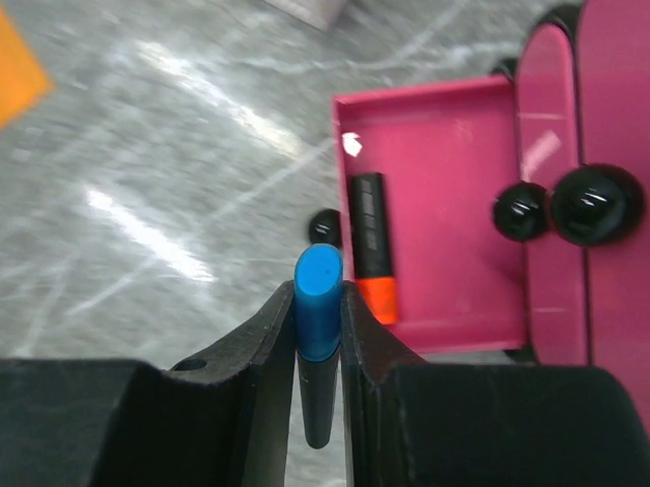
The distance from the camera to the spot at [17, 125] is 300 millimeters.
The distance from the spot at [124, 78] to the spot at [103, 316] is 181 millimeters.
The spot at [72, 75] appears at a camera distance of 298 millimeters.
In this image, the depth of the spot at [124, 78] is roughly 297 millimeters.
Seen from the camera, the spot at [45, 181] lies at a depth of 301 millimeters.
